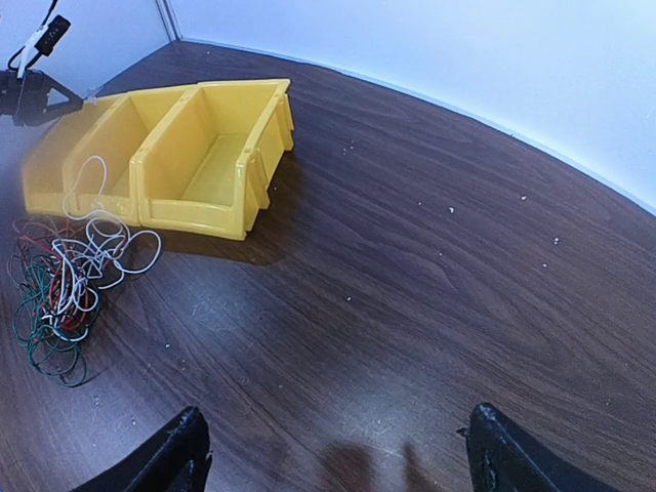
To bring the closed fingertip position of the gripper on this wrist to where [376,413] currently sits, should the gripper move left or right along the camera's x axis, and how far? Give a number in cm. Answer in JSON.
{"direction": "right", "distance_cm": 3.0}

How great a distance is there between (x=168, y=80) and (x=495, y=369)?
67.8 centimetres

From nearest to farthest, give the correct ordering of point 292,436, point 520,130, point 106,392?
1. point 292,436
2. point 106,392
3. point 520,130

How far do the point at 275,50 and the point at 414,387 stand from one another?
0.607 metres

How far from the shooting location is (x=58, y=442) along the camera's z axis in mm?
214

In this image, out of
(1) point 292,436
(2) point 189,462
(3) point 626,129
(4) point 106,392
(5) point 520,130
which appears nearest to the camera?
(2) point 189,462

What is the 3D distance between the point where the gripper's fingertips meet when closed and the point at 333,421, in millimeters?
154

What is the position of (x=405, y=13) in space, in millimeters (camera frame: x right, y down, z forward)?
(96, -304, 385)

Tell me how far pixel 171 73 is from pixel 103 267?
44.5 centimetres

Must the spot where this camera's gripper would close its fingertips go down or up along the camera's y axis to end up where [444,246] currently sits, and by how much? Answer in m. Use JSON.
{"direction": "up", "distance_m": 0.052}

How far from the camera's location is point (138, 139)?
1.379 feet

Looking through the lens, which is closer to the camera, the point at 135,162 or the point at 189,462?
the point at 189,462

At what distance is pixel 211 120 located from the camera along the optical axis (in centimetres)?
39.5

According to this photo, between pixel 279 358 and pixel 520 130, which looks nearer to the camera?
pixel 279 358

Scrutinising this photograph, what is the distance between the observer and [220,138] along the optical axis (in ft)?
1.366

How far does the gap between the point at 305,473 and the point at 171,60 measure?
760mm

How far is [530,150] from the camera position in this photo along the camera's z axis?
0.372 m

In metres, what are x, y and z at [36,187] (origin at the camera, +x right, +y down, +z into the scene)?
(-0.418, -0.080, 0.361)

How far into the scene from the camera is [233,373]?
25.3cm

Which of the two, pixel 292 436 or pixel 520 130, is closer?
pixel 292 436

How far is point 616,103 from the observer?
281 mm

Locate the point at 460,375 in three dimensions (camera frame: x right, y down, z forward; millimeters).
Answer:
(96, 99, 238)

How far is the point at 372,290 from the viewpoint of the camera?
0.939ft

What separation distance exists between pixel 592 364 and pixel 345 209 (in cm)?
27.2

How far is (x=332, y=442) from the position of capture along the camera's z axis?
219 mm

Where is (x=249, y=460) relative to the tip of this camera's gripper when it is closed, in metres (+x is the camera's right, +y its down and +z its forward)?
(-0.062, 0.103, 0.122)

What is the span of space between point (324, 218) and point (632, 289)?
1.065 feet
